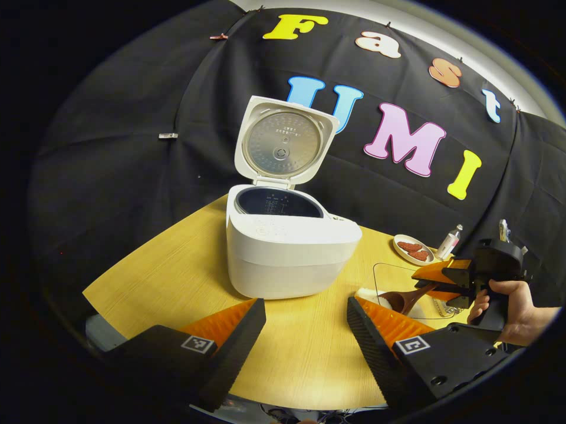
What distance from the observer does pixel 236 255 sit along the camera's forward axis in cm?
26.3

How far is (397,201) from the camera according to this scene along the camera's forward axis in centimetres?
75.5

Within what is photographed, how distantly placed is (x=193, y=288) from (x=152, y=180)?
2.274 feet

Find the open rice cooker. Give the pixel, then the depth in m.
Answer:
(285, 253), 0.251 m

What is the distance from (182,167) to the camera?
0.813m

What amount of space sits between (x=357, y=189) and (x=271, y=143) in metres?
0.498

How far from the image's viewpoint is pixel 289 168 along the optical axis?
49.9 centimetres

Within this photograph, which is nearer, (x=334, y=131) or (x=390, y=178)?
(x=334, y=131)

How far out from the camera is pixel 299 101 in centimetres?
68.5

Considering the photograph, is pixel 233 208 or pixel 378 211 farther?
pixel 378 211

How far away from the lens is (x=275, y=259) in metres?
0.254

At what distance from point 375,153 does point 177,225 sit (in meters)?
0.803

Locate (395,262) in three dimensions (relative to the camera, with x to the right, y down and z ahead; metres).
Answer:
(0.384, 0.202, 0.545)

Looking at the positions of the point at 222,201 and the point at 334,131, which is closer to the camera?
the point at 334,131

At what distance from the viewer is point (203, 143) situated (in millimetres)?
786

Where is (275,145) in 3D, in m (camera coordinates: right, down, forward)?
(-0.023, -0.189, 0.447)

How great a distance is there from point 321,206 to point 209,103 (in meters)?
0.774

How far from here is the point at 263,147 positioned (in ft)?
1.458
